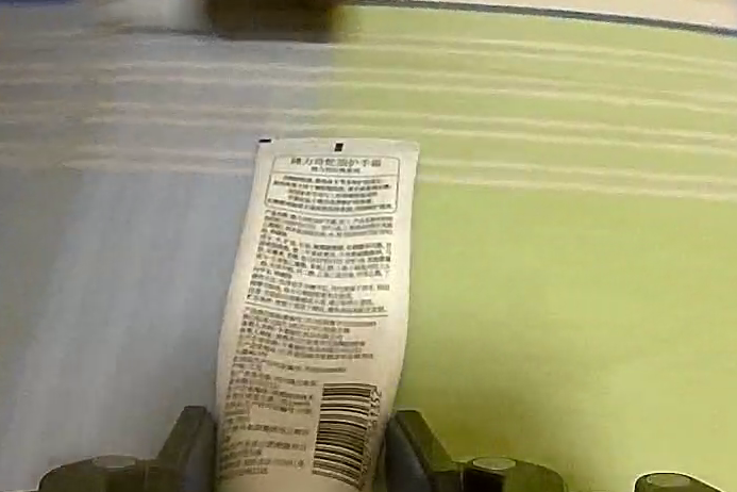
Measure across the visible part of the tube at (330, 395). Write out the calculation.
Physical size ≈ 3.3 cm
Edges: (216, 385), (394, 401)
Size in pixels = √((394 - 216)² + (401 - 385)²) = 179 px
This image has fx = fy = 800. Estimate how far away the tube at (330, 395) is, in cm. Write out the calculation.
Depth = focal length · physical size / size in pixels = 800 · 3.3 / 179 = 14.7 cm
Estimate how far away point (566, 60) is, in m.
0.241
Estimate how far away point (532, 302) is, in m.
0.193
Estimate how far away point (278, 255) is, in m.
0.175
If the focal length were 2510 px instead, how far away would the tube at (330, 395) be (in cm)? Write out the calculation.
Depth = focal length · physical size / size in pixels = 2510 · 3.3 / 179 = 46.3 cm
